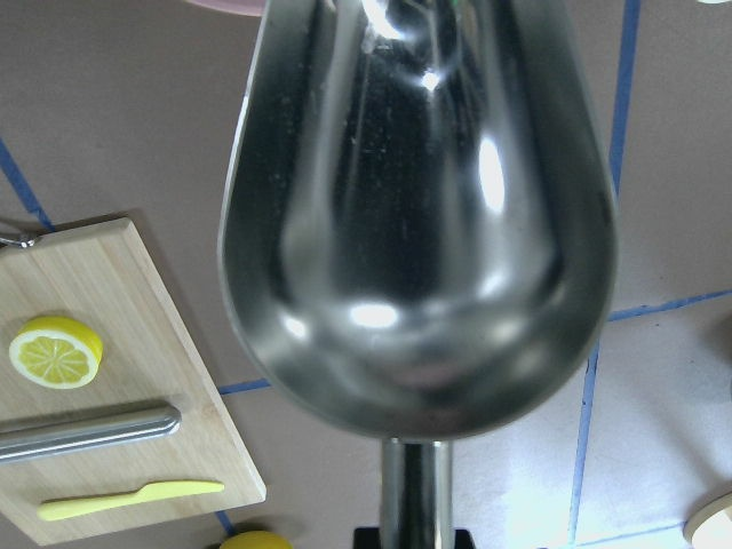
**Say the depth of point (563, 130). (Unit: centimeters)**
14.9 centimeters

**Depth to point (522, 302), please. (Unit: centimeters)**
11.2 centimeters

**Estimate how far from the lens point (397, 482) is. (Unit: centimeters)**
11.3 centimeters

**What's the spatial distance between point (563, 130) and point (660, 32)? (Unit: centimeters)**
24.2 centimeters

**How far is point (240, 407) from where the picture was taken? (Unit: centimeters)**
47.7 centimeters

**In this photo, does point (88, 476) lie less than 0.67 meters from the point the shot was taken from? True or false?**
True

